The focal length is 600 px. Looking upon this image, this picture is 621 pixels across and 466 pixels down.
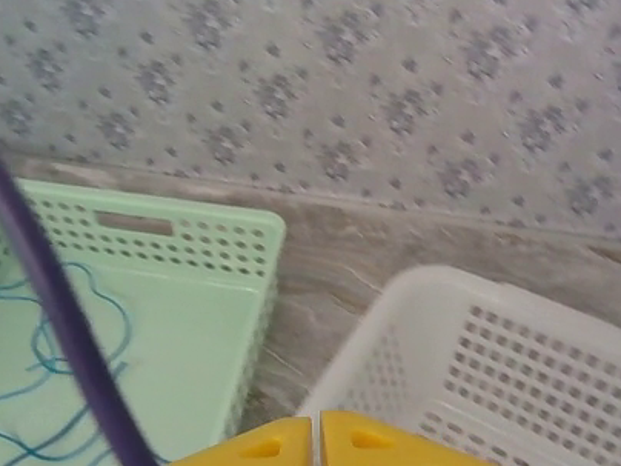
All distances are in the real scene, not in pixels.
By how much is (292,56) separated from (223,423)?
30.2cm

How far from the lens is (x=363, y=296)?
50.9 centimetres

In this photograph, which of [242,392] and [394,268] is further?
[394,268]

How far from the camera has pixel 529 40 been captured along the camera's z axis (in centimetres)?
45.2

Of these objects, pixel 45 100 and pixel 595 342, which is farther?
pixel 45 100

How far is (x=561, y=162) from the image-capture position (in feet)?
1.715

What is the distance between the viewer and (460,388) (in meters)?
0.420

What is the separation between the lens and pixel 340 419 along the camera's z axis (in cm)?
8.8

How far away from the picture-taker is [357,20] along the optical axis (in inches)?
18.53

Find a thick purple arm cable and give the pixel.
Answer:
[45, 291]

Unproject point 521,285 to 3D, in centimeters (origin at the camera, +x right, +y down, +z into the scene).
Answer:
(18.0, 4.4, 51.3)

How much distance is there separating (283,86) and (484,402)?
1.007 feet

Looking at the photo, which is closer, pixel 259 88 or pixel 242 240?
pixel 242 240

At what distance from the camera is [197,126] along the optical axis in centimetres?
58.3

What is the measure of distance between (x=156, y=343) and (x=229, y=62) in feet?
0.811

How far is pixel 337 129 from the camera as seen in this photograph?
21.66 inches

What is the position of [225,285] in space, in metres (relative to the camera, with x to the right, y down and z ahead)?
(-0.070, 0.043, 0.497)

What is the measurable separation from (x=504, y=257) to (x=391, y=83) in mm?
184
